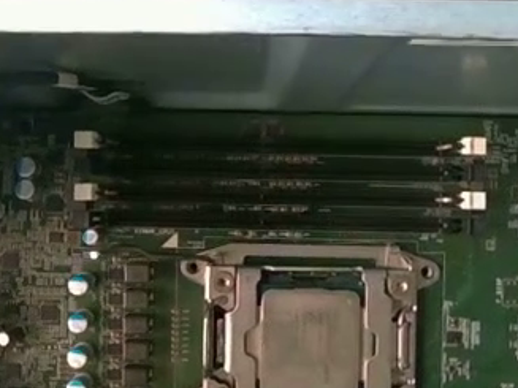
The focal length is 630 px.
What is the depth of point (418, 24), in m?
0.106
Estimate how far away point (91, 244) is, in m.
0.248
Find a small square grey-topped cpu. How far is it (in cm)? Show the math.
Pixel: (309, 346)
Edge pixels: (260, 344), (360, 344)
Apparent size = 360 - 260 = 100 px
True size ~ 3.9 cm
Depth = focal length * true size / apparent size = 630 * 3.9 / 100 = 24.6 cm
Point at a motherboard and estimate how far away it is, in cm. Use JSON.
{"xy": [436, 281], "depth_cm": 25.0}
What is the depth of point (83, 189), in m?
0.237
